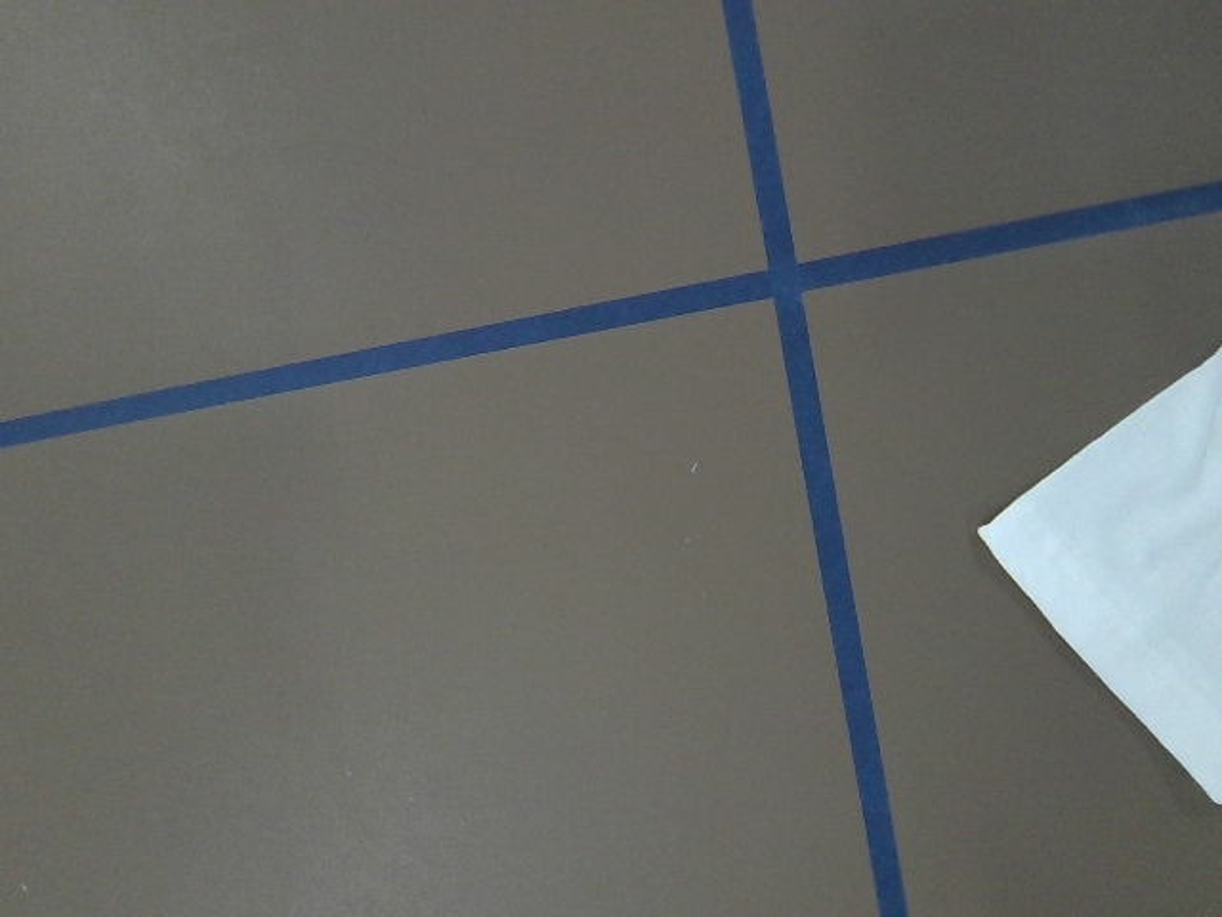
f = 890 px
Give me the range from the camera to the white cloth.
298 millimetres
